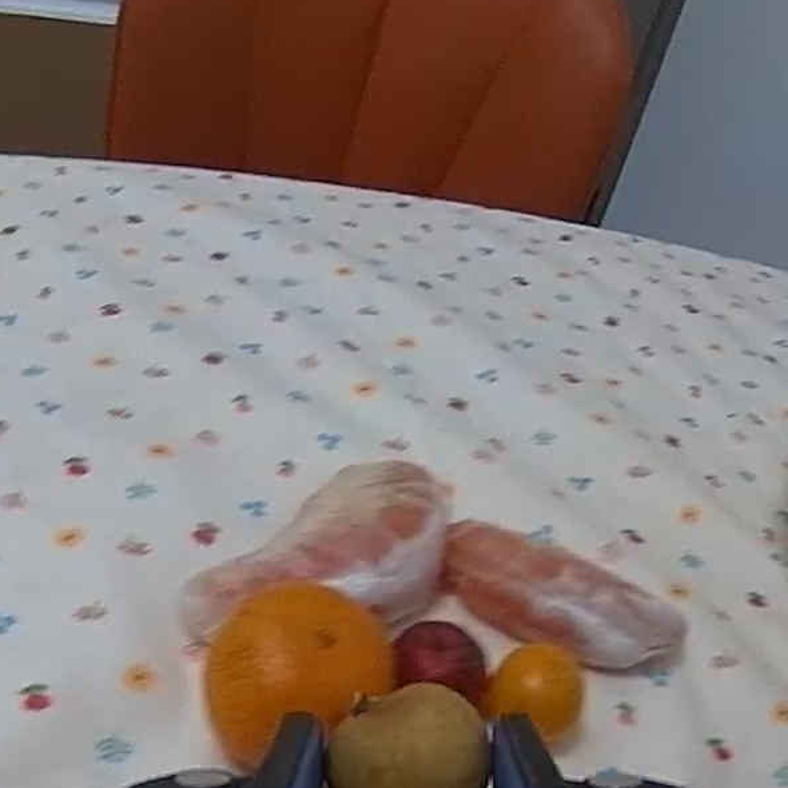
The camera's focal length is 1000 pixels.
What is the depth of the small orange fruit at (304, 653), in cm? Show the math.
True size ≈ 4.1 cm
Opposite edges: (207, 708), (373, 616)
Apparent size = √((373 - 207)² + (708 - 616)²) = 190 px
Distance = focal length × true size / apparent size = 1000 × 4.1 / 190 = 21.6 cm
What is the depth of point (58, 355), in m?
0.318
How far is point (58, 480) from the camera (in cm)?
27.2
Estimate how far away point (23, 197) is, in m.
0.400
